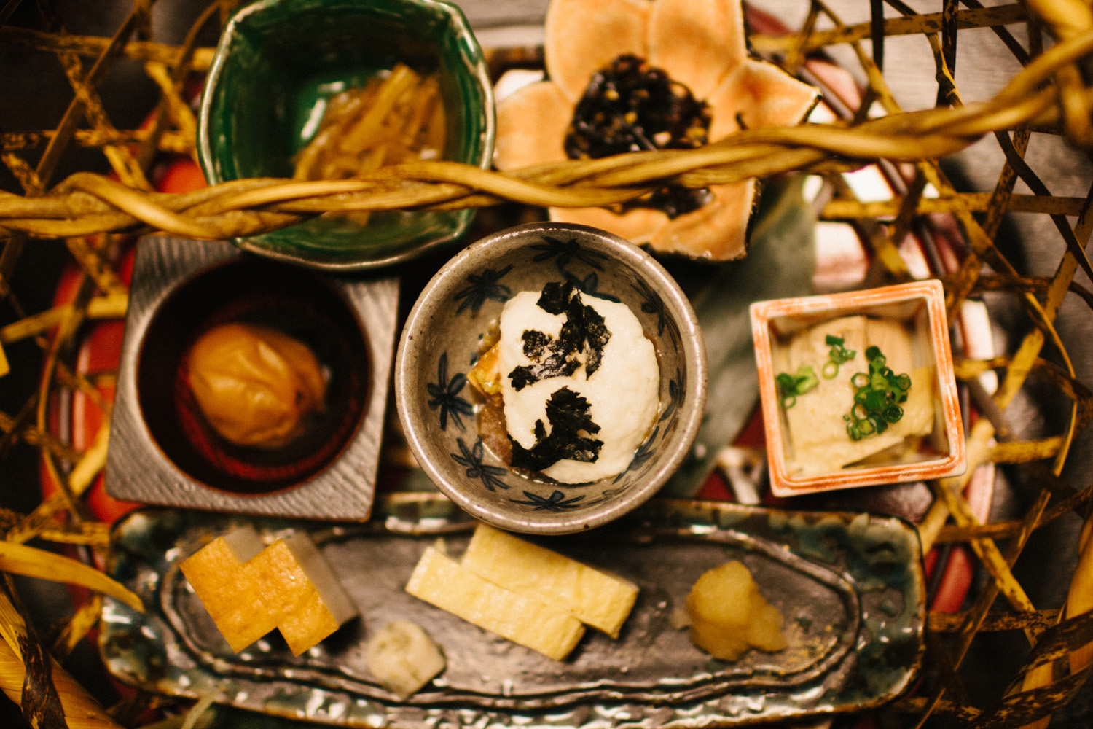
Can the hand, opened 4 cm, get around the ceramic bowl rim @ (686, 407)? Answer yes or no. no
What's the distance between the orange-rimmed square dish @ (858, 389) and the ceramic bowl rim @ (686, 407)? ~7.2 cm
